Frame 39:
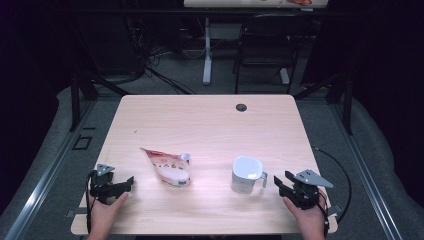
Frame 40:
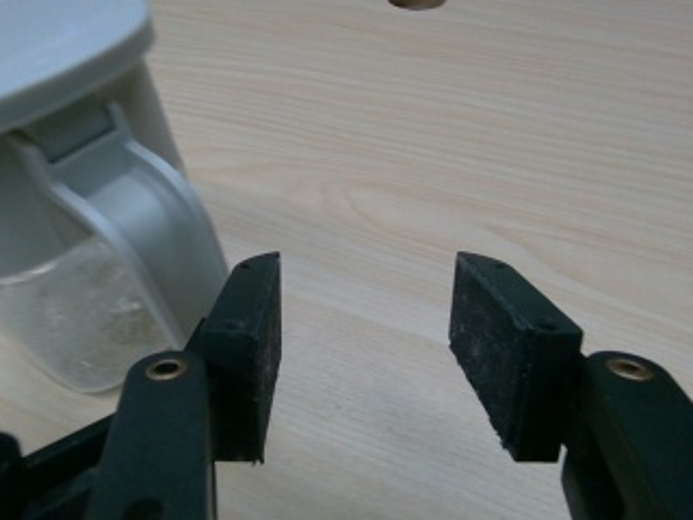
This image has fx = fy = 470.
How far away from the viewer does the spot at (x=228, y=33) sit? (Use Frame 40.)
35.0 centimetres

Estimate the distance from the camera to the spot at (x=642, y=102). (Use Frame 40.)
29.6 centimetres

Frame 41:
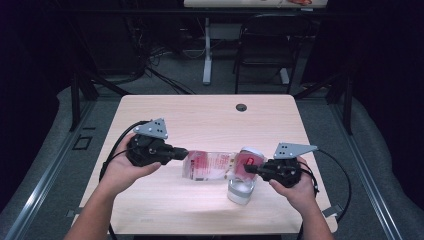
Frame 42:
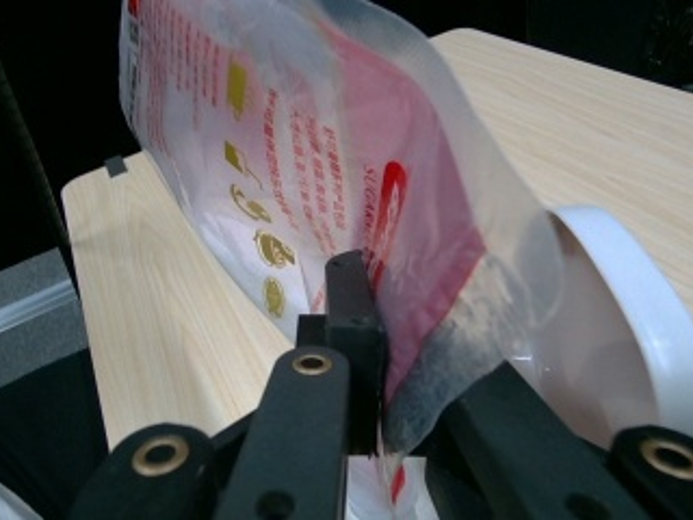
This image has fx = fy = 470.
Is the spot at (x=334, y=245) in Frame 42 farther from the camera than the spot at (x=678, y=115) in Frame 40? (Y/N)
N

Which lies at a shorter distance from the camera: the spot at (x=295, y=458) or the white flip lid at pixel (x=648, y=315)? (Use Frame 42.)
the spot at (x=295, y=458)

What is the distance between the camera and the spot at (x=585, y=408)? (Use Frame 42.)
12.3 centimetres

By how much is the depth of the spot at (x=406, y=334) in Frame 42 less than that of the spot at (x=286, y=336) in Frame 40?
10.2 centimetres

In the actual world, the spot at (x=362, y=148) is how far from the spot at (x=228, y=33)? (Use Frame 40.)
17.3 centimetres

